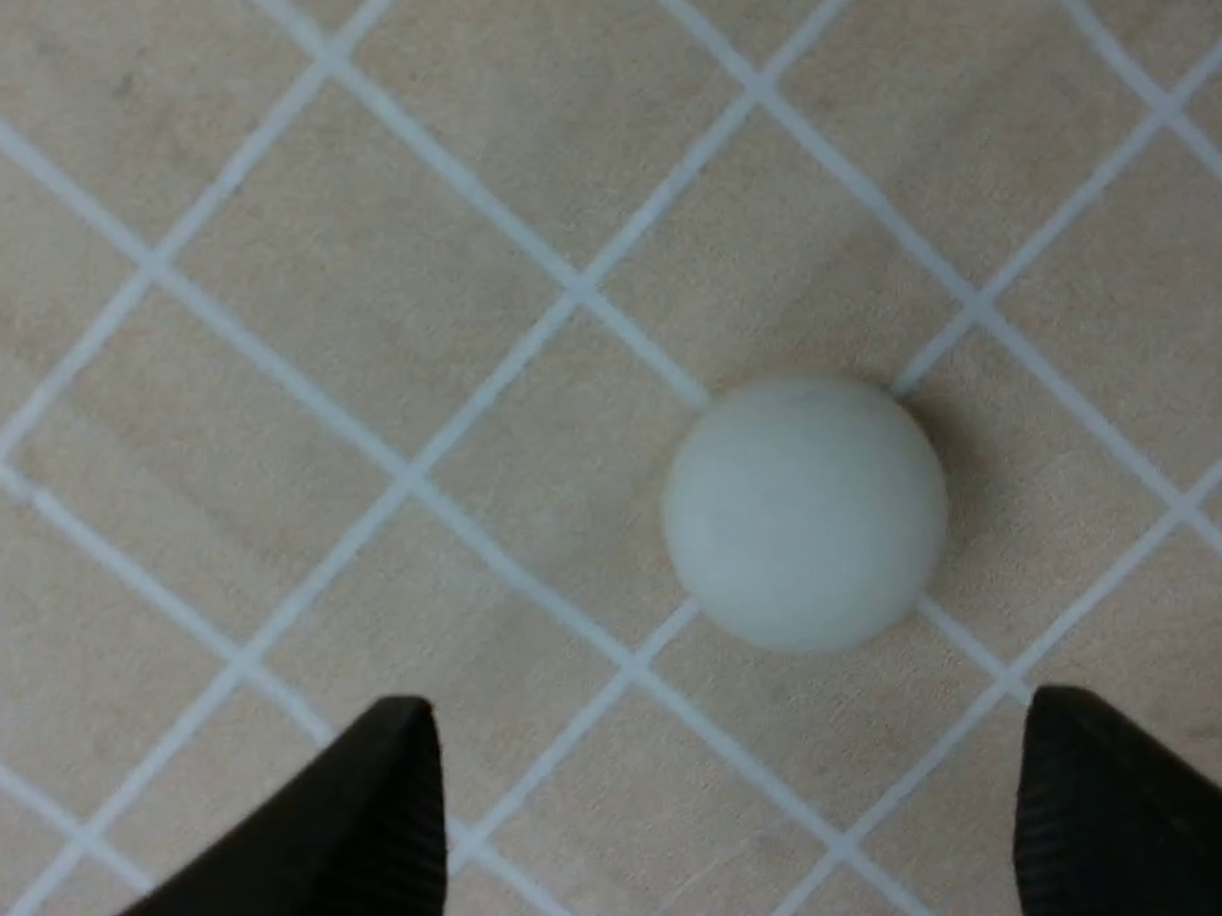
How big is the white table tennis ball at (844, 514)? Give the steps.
True span ≈ 3.8 cm
Opposite edges: (665, 514), (946, 514)
Span in the image = 946 − 665 = 281 px
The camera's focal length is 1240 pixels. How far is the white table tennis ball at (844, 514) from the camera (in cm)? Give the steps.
Distance = focal length × true span ÷ span in the image = 1240 × 3.8 ÷ 281 = 16.8 cm
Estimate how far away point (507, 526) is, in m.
0.196
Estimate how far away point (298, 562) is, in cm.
19.5
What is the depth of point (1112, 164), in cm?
19.0
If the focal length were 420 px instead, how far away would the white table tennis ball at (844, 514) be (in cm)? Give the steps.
Distance = focal length × true span ÷ span in the image = 420 × 3.8 ÷ 281 = 5.7 cm
